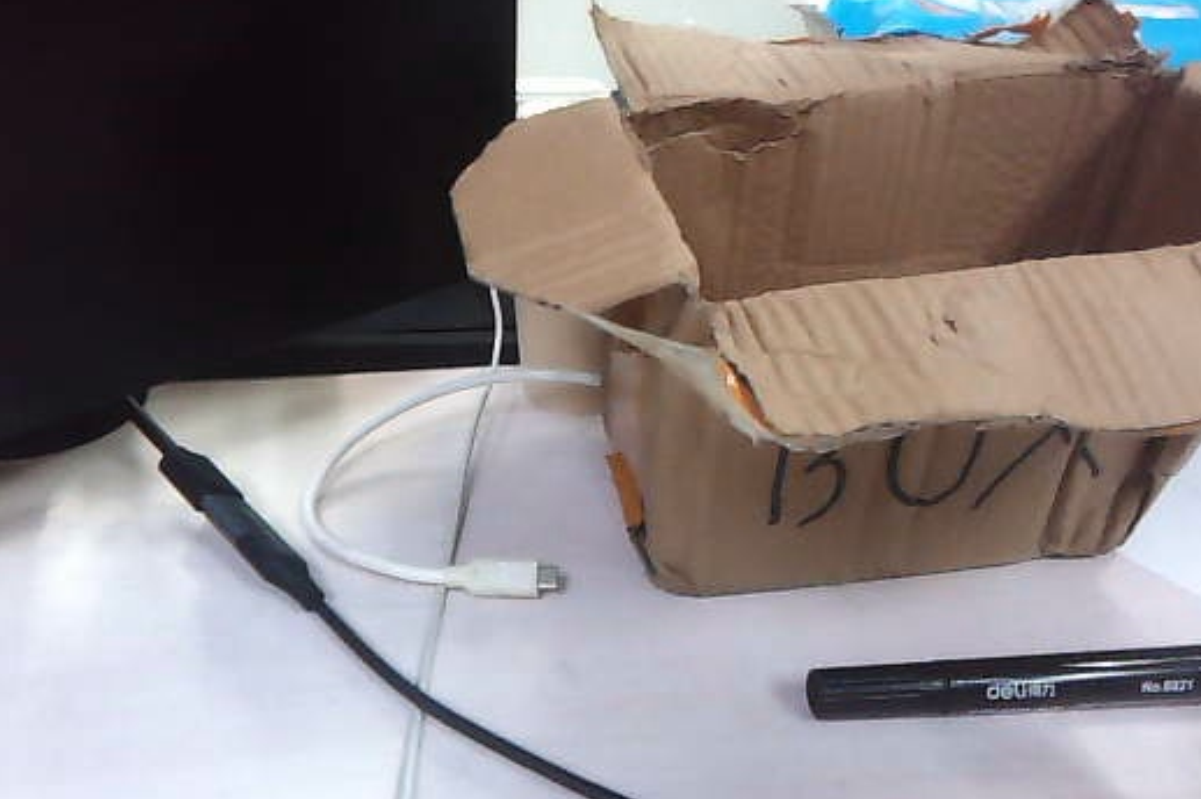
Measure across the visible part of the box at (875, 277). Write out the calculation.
Physical span ≈ 18.6 cm
Endpoints: (868, 43), (886, 574)
Apparent span = √((886 - 868)² + (574 - 43)²) = 531 px
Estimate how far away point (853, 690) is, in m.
0.314
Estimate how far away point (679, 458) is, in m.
0.327
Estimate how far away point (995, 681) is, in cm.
31.5
